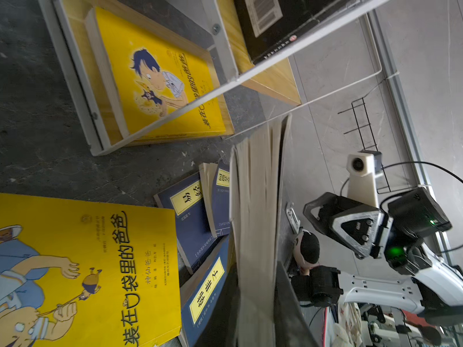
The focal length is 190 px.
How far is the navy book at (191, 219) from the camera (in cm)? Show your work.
Real size ≈ 12.6 cm
Edge pixels: (176, 184), (207, 254)
Apparent size = √((207 - 176)² + (254 - 184)²) = 77 px
Distance = focal length × real size / apparent size = 190 × 12.6 / 77 = 31.1 cm
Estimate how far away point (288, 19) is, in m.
0.161
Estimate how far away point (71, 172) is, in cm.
21.2
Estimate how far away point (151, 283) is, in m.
0.224
